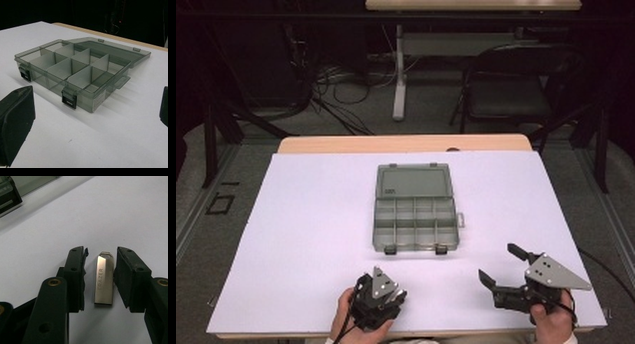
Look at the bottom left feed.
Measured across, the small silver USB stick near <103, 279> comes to 12 millimetres.
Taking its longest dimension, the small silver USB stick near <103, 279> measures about 39 millimetres.
